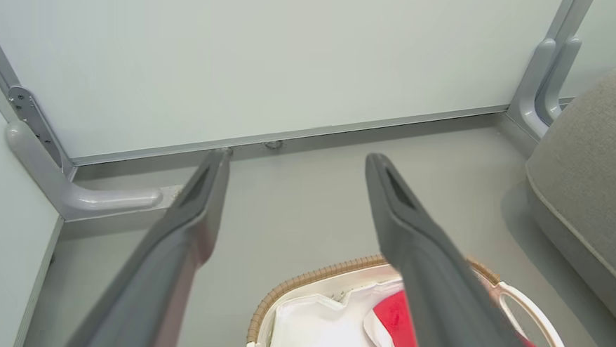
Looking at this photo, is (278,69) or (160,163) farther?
(160,163)

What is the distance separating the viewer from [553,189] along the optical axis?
20.29 inches

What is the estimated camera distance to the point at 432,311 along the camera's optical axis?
0.226 ft

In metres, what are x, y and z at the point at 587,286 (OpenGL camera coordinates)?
(0.439, -0.178, -0.561)

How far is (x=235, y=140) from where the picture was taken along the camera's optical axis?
65.3 cm

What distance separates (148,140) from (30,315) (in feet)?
1.018

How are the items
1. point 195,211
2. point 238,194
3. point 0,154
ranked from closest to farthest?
point 195,211 → point 0,154 → point 238,194

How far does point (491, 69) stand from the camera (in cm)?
68.7

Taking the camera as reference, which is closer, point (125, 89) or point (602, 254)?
point (602, 254)

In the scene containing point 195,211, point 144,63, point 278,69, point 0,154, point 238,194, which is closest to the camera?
point 195,211

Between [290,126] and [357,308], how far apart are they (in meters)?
0.354

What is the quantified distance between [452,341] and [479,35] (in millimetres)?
689

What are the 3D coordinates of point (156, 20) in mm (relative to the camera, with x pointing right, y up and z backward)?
(-216, 220, -462)

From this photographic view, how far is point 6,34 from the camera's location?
421 mm

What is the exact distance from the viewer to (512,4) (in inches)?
23.32

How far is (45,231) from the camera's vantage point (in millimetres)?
465

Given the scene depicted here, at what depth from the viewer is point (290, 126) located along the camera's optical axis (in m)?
0.661

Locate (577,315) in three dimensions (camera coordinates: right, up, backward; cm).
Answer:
(39.8, -20.9, -53.1)

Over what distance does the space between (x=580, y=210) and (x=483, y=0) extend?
14.33 inches

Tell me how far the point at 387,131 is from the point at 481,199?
0.245m

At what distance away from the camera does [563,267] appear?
58.4cm

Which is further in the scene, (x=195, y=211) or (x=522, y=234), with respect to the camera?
(x=522, y=234)

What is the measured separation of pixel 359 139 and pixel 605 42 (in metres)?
0.548
